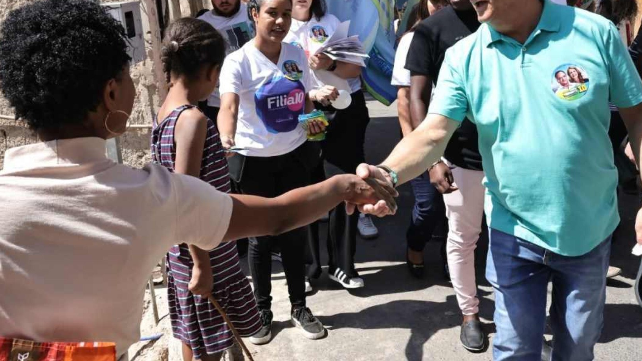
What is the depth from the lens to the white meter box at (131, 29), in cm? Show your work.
Edge pixels: (111, 2), (141, 61)
Real span across the view ≈ 33.3 cm
Span in the image = √((141 − 111)² + (61 − 2)²) = 66 px
Focal length ≈ 660 px
Depth = focal length × real span ÷ span in the image = 660 × 33.3 ÷ 66 = 333.0 cm
